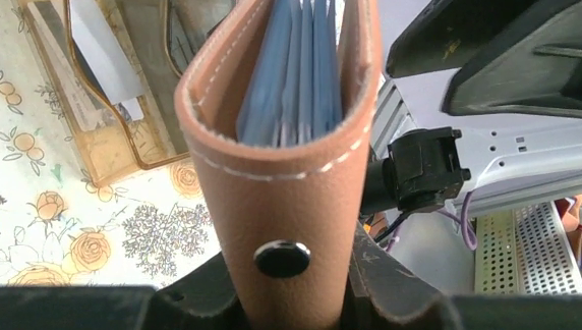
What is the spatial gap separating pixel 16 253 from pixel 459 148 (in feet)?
1.32

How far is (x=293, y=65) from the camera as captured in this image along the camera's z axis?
0.225 feet

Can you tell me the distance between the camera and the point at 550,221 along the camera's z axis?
78.4 cm

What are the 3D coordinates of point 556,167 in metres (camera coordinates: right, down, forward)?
(0.276, 0.003, 0.439)

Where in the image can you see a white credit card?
(99, 46)

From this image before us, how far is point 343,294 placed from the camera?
7.8cm

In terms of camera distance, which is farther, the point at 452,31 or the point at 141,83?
the point at 141,83

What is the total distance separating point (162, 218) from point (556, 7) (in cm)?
30.0

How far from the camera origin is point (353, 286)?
0.08 meters

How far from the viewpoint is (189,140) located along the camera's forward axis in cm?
5.0

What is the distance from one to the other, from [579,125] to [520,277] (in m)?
0.40

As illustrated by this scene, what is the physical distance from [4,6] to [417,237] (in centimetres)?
59.8

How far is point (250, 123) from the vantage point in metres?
0.06

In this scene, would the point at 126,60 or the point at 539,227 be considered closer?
the point at 126,60

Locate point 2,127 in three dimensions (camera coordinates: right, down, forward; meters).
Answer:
(-0.180, -0.023, 0.281)

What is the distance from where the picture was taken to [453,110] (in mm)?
143

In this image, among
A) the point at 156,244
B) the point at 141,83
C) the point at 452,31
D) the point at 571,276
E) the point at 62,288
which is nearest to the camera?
the point at 62,288

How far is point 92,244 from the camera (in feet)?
0.99
